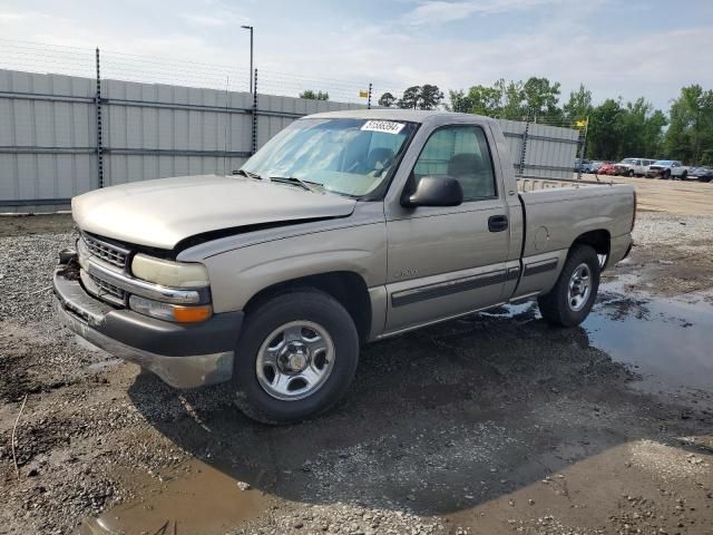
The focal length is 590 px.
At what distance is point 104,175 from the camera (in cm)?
1166

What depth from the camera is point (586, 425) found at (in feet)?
12.9

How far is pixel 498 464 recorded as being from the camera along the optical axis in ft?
11.0

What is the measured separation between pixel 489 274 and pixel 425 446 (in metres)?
1.62

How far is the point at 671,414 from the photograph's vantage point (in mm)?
4184

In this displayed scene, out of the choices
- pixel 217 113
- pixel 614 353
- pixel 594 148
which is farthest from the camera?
pixel 594 148

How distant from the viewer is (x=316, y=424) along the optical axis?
12.1ft

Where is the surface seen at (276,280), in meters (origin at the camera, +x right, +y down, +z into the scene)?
(-0.44, 0.07, 3.31)

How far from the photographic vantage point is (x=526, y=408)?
13.5 ft

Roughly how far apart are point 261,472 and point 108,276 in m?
1.38

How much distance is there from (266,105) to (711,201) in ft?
71.0

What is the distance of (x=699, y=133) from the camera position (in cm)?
7000

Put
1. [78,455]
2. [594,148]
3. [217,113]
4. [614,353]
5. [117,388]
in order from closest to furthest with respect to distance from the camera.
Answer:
[78,455] < [117,388] < [614,353] < [217,113] < [594,148]

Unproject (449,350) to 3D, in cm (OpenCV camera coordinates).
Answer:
(80, 72, 512)

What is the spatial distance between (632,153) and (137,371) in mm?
77909

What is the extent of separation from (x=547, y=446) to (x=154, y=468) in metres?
2.28

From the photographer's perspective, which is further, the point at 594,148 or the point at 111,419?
the point at 594,148

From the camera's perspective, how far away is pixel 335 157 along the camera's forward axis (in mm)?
4277

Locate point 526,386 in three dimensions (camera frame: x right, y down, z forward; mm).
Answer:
(1288, 899, 4496)

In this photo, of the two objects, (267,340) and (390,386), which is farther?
(390,386)

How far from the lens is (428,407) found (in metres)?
4.04

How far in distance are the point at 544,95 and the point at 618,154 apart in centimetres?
1266

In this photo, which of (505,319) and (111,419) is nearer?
(111,419)
